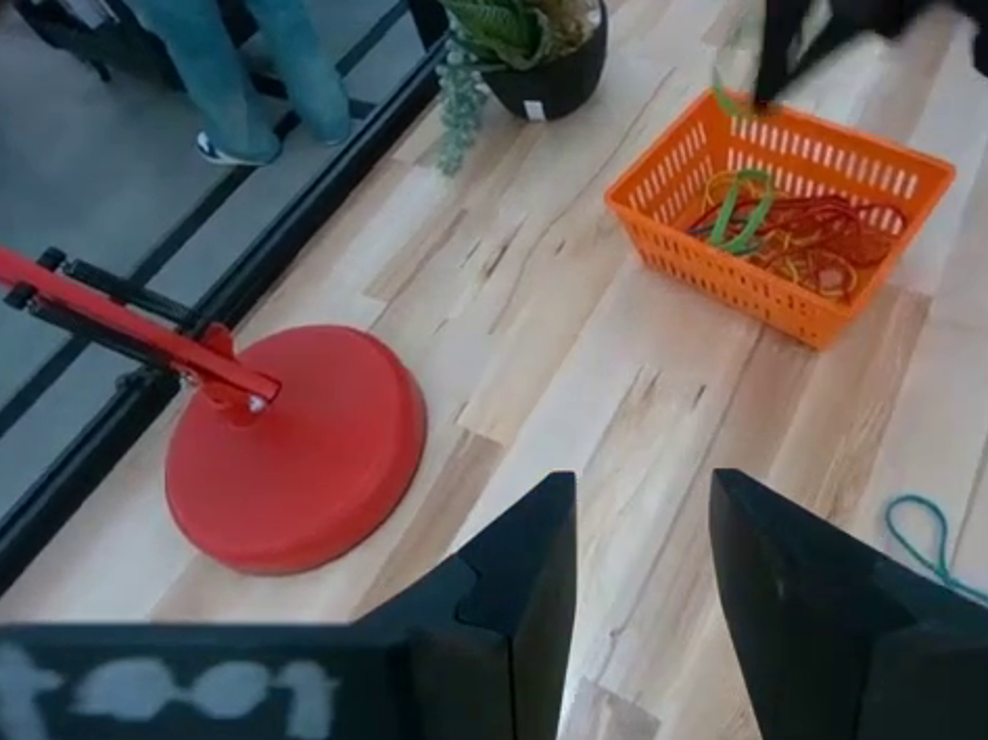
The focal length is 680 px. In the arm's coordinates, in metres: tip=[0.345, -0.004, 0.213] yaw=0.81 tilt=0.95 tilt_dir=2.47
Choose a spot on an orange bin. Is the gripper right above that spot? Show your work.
Orange bin: pixel (750, 295)
Spot straight below the gripper: (678, 714)
Gap right in the picture ≈ 0.055 m
Gap up in the picture ≈ 0.196 m
Picture right, in the arm's axes = (cos(yaw), sin(yaw)) = (cos(0.81), sin(0.81)) = (0.689, 0.724)
Picture up, in the arm's axes = (-sin(yaw), cos(yaw)) = (-0.724, 0.689)
Move = gap right × picture right + gap up × picture up = 0.055 × (0.689, 0.724) + 0.196 × (-0.724, 0.689) = (-0.104, 0.175) m
New position = tip + move = (0.345, -0.004) + (-0.104, 0.175) = (0.241, 0.171) m
Length of the move = √((-0.104)² + 0.175²) = 0.204 m
Lined up (within 0.02 m)? 0.204 ≥ 0.02, so no
